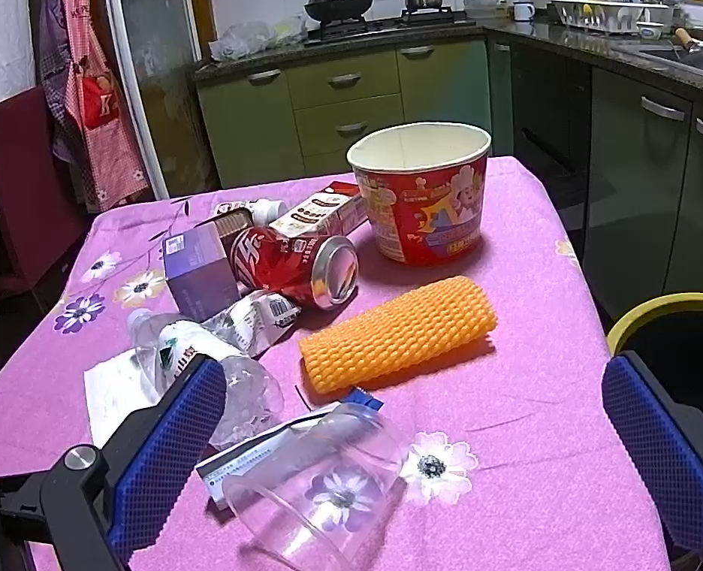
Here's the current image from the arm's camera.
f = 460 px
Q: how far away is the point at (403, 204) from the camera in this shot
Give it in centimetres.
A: 39.5 centimetres
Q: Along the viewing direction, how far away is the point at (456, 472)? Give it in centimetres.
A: 25.7 centimetres
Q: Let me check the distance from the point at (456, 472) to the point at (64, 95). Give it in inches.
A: 57.8 inches
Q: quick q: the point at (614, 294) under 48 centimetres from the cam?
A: no
